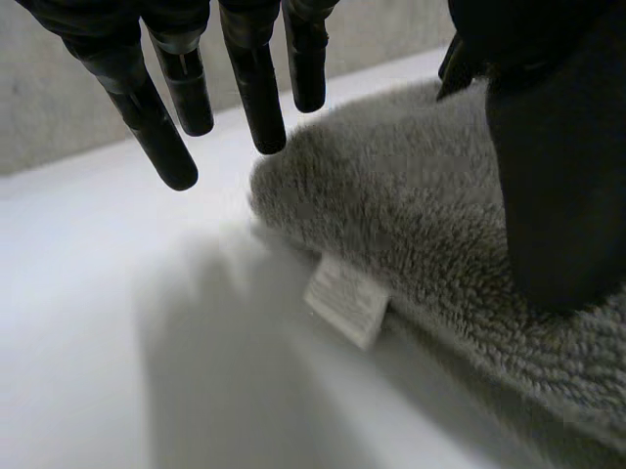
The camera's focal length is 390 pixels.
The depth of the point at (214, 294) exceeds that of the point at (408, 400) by 2.9 inches.
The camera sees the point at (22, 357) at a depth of 8.5 inches.
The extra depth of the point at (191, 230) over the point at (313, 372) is 4.9 inches.
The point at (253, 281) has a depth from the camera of 9.7 inches.
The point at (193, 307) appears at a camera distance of 9.2 inches.
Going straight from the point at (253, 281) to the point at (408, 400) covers 4.7 inches.
